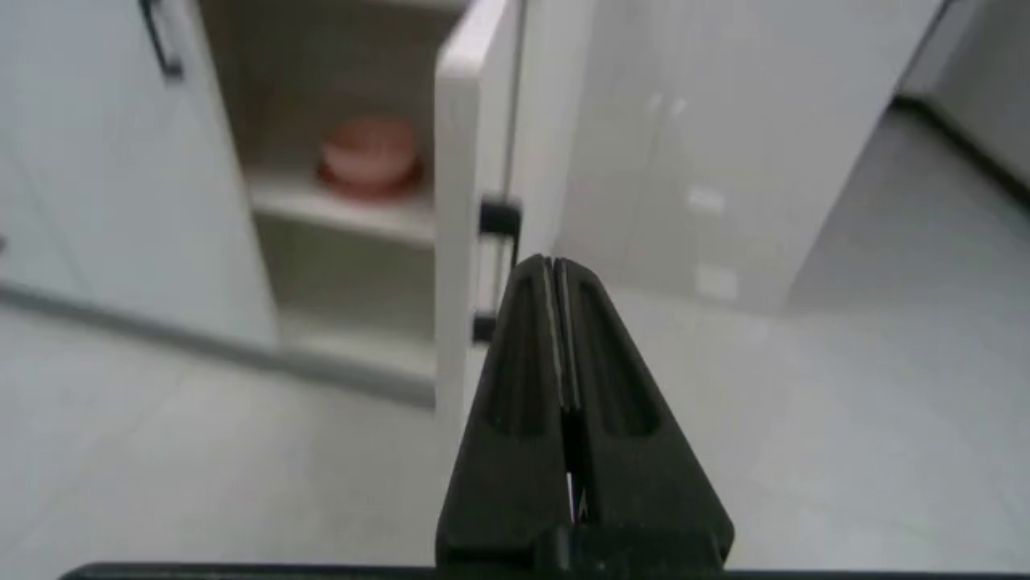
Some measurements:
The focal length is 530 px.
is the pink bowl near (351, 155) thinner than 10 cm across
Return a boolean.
false
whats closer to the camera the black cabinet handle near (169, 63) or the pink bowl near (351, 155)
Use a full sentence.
Looking at the black cabinet handle near (169, 63) and the pink bowl near (351, 155), what sits nearer the lens is the black cabinet handle.
